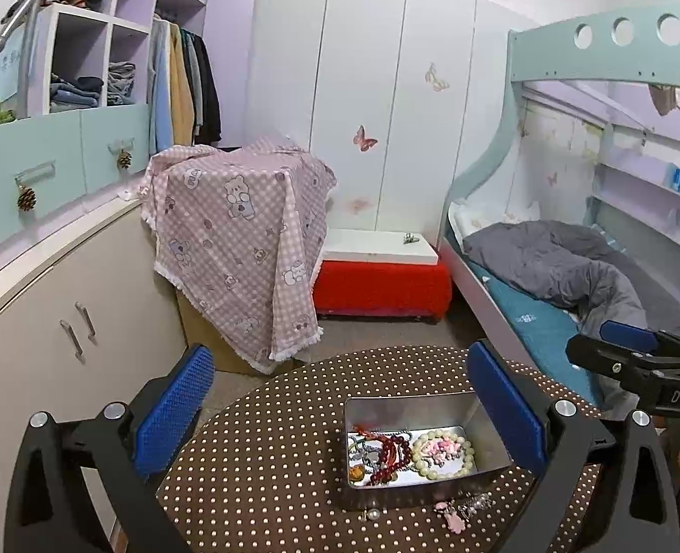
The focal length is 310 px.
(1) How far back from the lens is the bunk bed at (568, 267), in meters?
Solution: I'd estimate 1.019m.
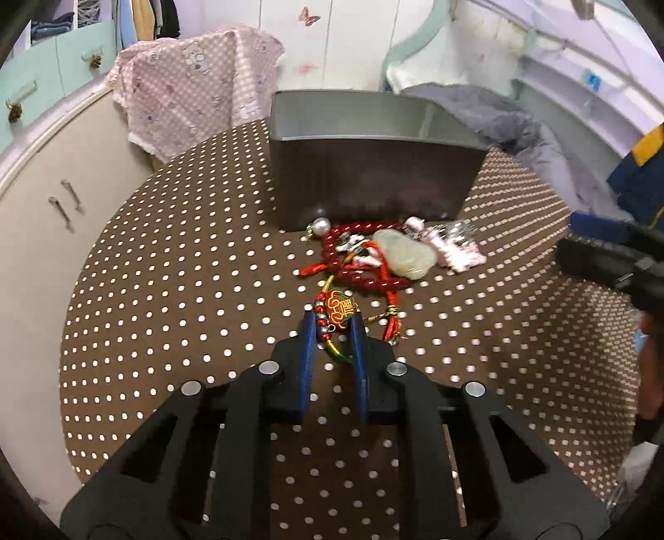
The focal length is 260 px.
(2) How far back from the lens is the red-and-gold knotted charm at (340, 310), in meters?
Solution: I'd estimate 0.126m.
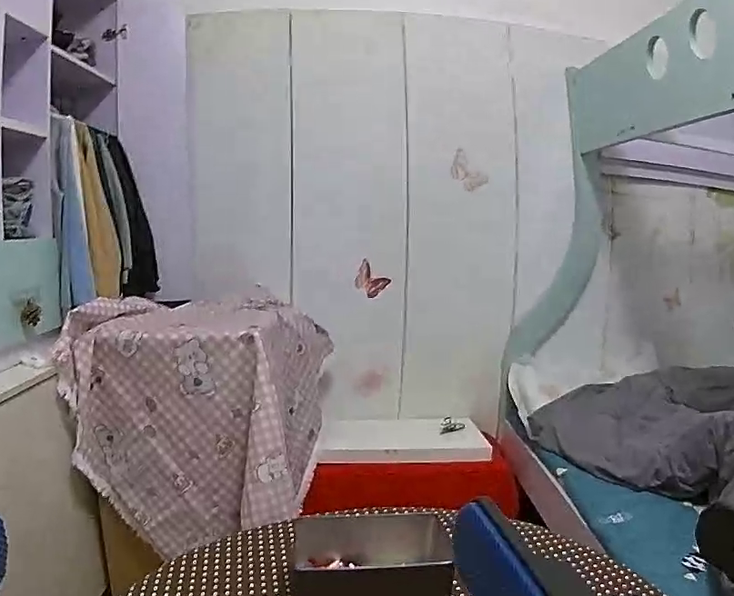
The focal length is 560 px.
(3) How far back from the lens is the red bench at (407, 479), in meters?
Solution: I'd estimate 1.641m.
